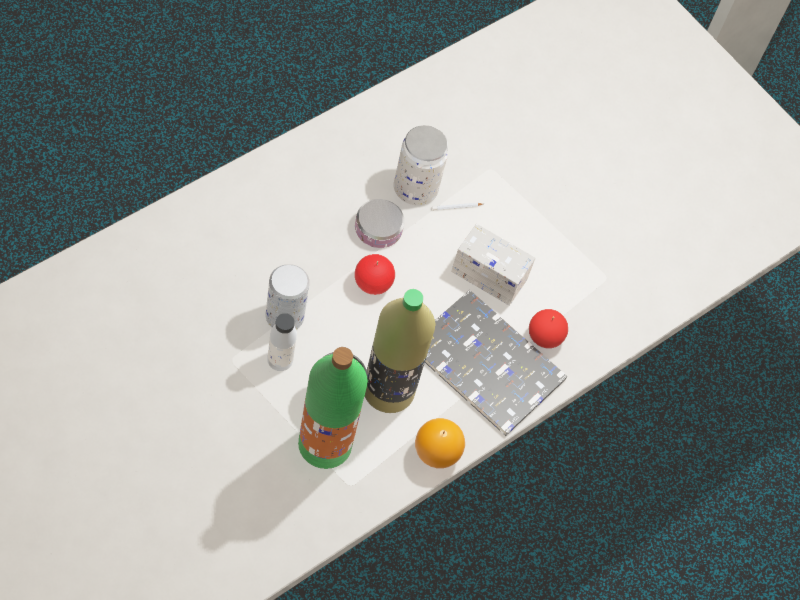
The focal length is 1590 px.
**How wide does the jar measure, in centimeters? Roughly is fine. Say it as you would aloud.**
Eight centimetres

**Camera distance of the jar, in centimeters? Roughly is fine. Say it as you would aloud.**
Two hundred seventy-three centimetres

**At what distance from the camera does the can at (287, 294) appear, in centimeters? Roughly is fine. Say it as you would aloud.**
Two hundred fifty-seven centimetres

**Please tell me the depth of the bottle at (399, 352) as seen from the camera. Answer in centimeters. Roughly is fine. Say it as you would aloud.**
Two hundred forty-four centimetres

